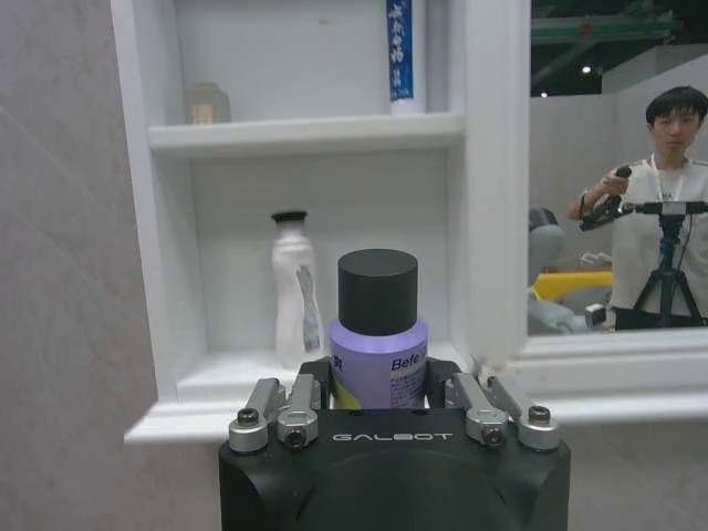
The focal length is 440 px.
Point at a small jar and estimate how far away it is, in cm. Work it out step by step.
Pixel: (206, 103)
Edge pixels: (188, 104), (228, 102)
Apparent size = sqrt((228 - 188)**2 + (104 - 102)**2) = 40 px
Physical size ~ 3.6 cm
Distance = focal length * physical size / apparent size = 440 * 3.6 / 40 = 39.6 cm
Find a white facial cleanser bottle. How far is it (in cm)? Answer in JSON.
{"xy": [295, 291], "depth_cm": 39.8}
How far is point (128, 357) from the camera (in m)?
0.480
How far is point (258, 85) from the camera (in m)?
0.430
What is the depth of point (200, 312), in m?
0.452
